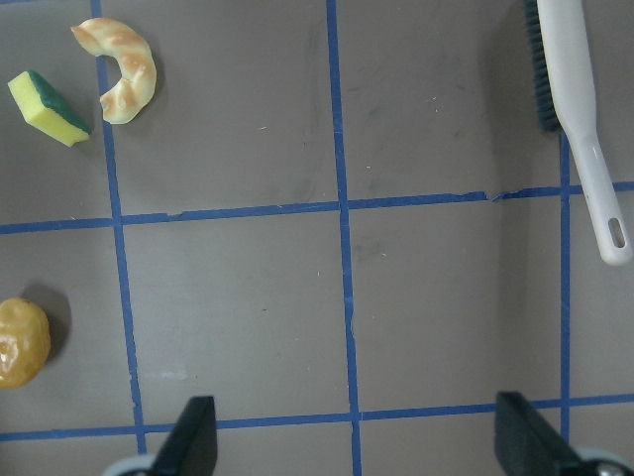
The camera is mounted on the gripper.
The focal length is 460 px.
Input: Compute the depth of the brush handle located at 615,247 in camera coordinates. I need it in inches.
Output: approx. 16.2 inches
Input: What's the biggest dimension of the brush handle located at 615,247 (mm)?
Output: approx. 121 millimetres
